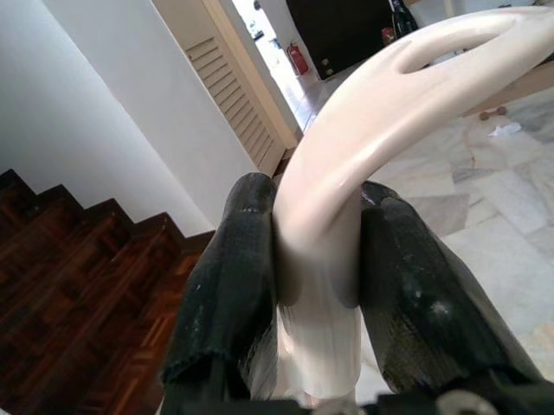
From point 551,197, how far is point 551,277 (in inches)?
11.86

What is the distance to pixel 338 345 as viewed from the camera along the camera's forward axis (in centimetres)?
8.8

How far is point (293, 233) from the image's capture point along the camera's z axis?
66mm

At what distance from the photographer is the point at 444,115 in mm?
58

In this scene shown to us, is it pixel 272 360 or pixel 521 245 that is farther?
pixel 521 245

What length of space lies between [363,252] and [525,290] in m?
1.061

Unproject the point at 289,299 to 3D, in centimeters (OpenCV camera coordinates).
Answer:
(0.3, 2.2, 7.8)

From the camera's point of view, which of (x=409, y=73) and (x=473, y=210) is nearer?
(x=409, y=73)

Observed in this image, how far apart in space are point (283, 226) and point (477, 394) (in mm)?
45

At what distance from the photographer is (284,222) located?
0.220 ft

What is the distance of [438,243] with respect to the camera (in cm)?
6.4

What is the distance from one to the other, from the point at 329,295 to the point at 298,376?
3.8 cm

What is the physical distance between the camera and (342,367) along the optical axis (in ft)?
0.310

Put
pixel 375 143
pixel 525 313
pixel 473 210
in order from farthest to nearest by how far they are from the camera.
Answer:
1. pixel 473 210
2. pixel 525 313
3. pixel 375 143

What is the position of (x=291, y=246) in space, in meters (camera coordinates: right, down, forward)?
(0.003, 0.008, 0.068)

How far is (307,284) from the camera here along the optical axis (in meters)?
0.073

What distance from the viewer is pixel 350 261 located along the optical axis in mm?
71

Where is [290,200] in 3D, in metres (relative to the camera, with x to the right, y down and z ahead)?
(0.002, -0.001, 0.066)

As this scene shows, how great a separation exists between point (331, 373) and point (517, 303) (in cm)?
101.8

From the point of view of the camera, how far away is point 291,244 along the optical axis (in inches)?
2.66

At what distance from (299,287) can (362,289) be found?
0.047ft

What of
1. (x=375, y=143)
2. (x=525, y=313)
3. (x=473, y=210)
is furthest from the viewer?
(x=473, y=210)
